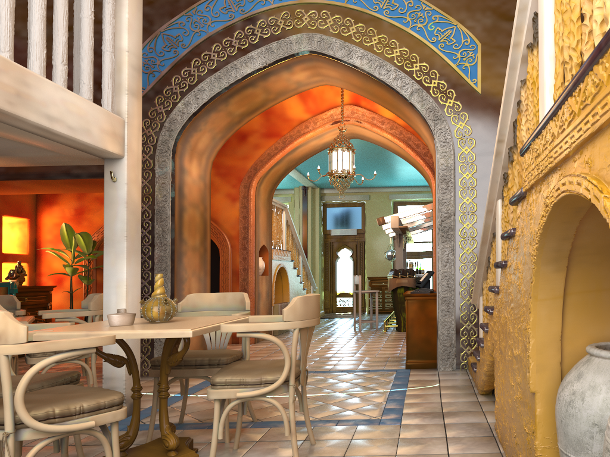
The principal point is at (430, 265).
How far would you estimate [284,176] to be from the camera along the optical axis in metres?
11.2

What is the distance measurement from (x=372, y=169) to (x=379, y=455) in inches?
475

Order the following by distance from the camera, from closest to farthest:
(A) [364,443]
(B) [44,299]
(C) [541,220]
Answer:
1. (C) [541,220]
2. (A) [364,443]
3. (B) [44,299]

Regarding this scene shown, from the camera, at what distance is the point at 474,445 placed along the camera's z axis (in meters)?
3.81

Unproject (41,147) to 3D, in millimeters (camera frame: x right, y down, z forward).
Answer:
(-3371, -1024, 4415)

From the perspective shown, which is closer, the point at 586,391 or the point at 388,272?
the point at 586,391

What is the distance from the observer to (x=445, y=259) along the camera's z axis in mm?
6823

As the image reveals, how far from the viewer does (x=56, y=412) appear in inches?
99.8

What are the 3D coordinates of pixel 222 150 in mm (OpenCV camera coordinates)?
(-4145, -2299, 10169)

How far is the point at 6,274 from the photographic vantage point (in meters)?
9.98

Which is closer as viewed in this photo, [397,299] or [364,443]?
[364,443]

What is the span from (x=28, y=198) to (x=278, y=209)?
15.7 ft

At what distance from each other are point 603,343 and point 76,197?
11.2 metres

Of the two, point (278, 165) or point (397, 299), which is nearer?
point (278, 165)

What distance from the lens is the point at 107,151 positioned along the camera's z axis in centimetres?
458

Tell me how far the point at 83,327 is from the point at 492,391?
386 cm

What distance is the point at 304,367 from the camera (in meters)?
3.59

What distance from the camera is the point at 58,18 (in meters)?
4.04

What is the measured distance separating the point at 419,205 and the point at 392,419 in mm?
13984

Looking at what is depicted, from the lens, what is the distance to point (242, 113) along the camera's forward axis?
7777mm

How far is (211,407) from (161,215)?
10.2 ft

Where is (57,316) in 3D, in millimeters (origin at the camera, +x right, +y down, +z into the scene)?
(-3544, 500, 4874)

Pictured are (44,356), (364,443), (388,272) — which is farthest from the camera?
(388,272)
